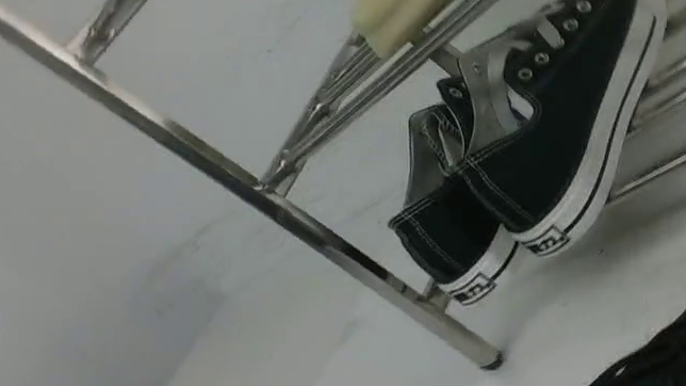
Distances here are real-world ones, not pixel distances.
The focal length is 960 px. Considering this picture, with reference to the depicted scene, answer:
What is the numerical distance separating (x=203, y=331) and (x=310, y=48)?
0.656 m

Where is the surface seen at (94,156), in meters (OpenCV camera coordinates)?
(-0.343, -0.051, 1.423)

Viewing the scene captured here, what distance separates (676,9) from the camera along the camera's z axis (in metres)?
0.636

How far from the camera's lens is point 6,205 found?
145.0 centimetres

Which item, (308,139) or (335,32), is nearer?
(308,139)

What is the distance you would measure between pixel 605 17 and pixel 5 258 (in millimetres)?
1096

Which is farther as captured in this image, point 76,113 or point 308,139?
point 76,113

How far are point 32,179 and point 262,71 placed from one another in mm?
487

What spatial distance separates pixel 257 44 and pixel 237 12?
4.1cm

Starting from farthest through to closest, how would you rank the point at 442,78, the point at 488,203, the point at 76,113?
1. the point at 76,113
2. the point at 442,78
3. the point at 488,203

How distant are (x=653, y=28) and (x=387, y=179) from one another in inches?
20.69

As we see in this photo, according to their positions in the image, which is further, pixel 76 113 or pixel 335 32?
pixel 76 113

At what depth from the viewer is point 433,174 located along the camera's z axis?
1.958ft

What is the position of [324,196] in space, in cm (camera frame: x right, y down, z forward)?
(-2.2, 0.5, 118.9)

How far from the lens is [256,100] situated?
1148 mm

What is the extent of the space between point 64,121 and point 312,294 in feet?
1.453

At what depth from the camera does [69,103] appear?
54.66 inches

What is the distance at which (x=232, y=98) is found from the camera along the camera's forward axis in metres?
1.161

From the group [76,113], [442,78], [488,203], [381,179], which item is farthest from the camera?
[76,113]

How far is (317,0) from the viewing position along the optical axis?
40.38 inches

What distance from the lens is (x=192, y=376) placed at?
1.467 metres

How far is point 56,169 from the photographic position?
144.0 centimetres

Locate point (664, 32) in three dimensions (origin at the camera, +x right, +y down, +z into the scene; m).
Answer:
(0.207, -0.105, 0.608)
